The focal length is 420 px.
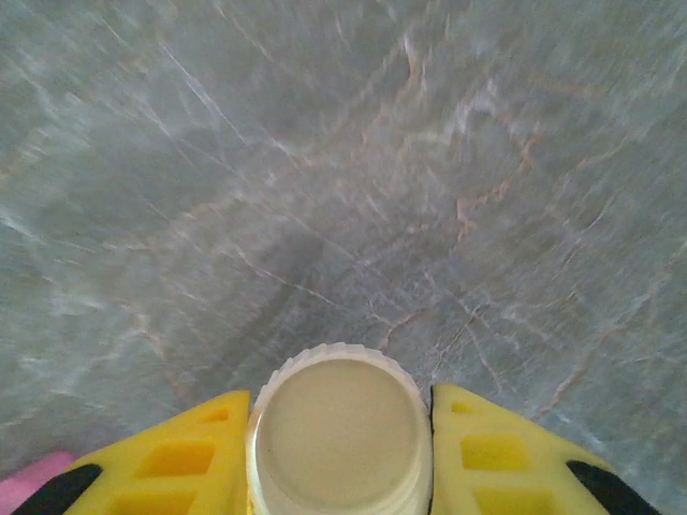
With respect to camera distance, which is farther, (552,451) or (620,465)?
(620,465)

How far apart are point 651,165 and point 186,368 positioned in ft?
0.570

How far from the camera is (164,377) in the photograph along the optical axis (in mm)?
131

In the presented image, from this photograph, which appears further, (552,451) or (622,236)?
(622,236)

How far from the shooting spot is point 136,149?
0.429 feet

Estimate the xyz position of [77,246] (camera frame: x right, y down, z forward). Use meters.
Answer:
(-0.080, -0.004, 0.129)

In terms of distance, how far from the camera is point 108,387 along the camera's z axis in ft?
0.423

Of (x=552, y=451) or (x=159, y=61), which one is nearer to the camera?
(x=552, y=451)

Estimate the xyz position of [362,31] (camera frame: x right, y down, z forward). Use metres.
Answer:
(0.008, -0.075, 0.139)

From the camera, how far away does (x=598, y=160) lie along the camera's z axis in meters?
0.147

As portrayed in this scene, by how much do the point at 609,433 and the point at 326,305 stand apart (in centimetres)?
10.9

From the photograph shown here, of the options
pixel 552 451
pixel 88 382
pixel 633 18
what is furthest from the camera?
pixel 633 18

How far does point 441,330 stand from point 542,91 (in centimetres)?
9.0

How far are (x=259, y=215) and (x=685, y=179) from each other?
0.497 feet

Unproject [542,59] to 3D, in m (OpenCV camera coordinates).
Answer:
(0.071, -0.069, 0.146)

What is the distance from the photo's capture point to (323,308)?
136 millimetres

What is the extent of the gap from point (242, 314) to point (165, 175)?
0.163 feet

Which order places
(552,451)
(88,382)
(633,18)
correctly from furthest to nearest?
(633,18) > (88,382) > (552,451)

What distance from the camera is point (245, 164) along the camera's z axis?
134mm

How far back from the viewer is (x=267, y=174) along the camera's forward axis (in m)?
0.135

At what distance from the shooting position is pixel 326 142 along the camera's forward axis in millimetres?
137

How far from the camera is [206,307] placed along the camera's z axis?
13.2cm

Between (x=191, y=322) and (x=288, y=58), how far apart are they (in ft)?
0.295
